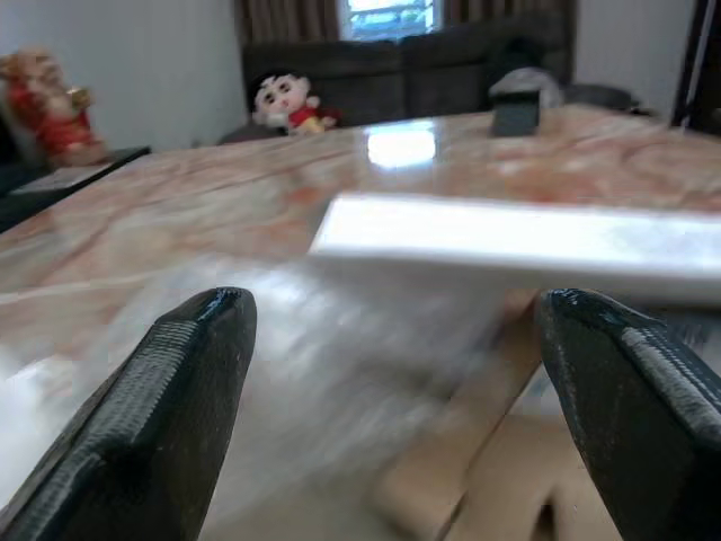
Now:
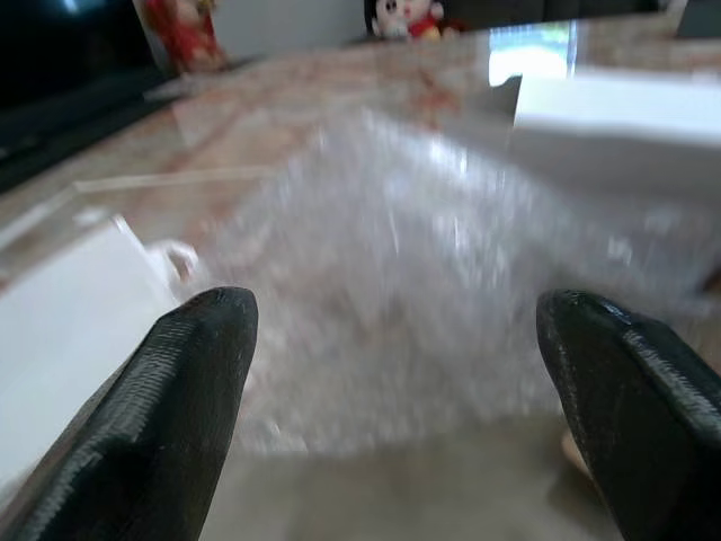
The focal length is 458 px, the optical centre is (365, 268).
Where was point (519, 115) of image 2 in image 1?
[323, 244]
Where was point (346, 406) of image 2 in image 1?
hidden
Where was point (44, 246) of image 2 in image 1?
out of view
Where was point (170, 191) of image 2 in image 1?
[47, 299]
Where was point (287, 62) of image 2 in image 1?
[167, 160]
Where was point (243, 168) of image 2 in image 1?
[123, 271]
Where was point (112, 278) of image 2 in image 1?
out of view
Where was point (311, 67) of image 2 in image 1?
[191, 164]
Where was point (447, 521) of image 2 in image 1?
out of view
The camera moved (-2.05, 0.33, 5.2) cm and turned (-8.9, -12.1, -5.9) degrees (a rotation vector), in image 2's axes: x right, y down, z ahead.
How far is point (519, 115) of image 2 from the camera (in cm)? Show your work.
In image 1: (323, 244)
Lens distortion: small
Corrected for the turn = (323, 244) rotated by (8.9, 12.1, 5.9) degrees = (427, 172)
Shift in x = 427 - 519 = -92 px
Pixels from centre = 427 - 365 = 62 px
Depth = (focal length * move right - pixels from centre * move ahead) / shift = (458 * (-2.05) - 62 * 5.2) / (-92) = (-938.9 - 322.4) / (-92) = -1261.3 / (-92) = 13.7 cm
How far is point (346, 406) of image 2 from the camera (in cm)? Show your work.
In image 1: hidden, so can't triangulate
Depth ≈ 15.1 cm
